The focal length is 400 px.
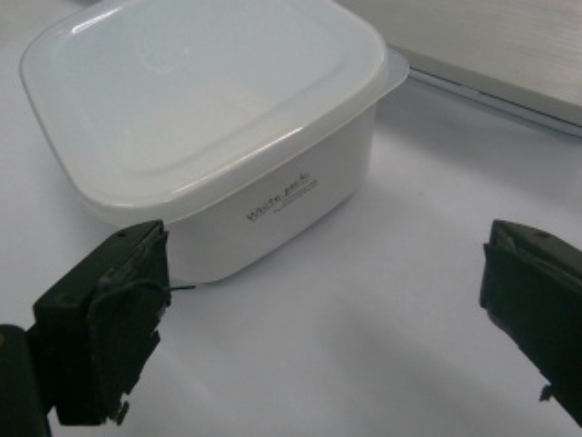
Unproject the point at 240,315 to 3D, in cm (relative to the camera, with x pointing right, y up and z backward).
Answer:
(-2.0, -3.8, -15.5)

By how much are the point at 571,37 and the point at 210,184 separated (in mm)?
197

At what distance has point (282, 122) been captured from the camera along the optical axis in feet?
0.41

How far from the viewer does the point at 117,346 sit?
0.230 feet

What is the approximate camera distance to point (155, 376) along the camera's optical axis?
0.478ft

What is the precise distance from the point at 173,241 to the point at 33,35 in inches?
10.25

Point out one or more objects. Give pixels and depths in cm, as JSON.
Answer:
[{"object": "container", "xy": [204, 110], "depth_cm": 13.1}]

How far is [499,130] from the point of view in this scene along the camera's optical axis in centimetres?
18.8

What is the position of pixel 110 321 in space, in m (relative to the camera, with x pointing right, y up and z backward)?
(-0.031, -0.018, -0.068)

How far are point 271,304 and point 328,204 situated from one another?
0.05 meters

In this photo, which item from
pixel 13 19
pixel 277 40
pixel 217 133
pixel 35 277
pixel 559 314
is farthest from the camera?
pixel 13 19

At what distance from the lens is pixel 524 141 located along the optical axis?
0.18 metres

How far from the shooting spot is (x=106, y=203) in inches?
4.49

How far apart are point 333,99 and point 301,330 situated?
0.08 meters

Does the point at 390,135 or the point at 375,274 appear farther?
the point at 390,135

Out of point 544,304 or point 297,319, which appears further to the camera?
point 297,319

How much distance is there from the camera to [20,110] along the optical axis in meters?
0.24

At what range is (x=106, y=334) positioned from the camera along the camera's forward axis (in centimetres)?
6.7
